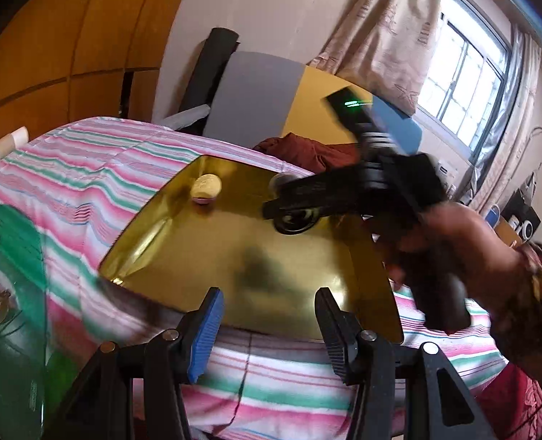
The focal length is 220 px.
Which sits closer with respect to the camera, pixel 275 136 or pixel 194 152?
pixel 194 152

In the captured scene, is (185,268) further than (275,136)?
No

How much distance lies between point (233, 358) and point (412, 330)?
0.238m

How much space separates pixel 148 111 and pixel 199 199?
1277mm

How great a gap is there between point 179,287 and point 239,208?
0.535 ft

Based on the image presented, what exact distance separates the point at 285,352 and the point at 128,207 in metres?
0.269

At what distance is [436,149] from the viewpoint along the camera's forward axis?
1210 millimetres

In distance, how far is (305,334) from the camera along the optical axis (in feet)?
0.648

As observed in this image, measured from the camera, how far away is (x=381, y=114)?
0.941 metres

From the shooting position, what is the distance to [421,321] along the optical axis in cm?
24.8

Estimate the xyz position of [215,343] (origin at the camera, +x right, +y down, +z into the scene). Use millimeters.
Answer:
(-47, 104, 163)

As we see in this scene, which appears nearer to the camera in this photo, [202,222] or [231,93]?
[202,222]

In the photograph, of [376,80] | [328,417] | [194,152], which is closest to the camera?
[328,417]

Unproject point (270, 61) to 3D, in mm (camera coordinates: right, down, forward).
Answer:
(0, -768, 868)

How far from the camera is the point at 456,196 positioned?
1.335 meters

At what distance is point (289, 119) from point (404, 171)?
0.958 meters

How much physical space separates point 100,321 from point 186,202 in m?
0.202

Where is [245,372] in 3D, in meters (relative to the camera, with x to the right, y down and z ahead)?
(-0.021, 0.124, 0.150)

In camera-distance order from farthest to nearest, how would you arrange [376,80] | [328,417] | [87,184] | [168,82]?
[168,82]
[376,80]
[87,184]
[328,417]

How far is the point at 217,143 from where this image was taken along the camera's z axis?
528 millimetres

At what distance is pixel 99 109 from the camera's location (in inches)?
26.73

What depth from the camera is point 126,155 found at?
360 mm

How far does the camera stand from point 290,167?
1.759 ft
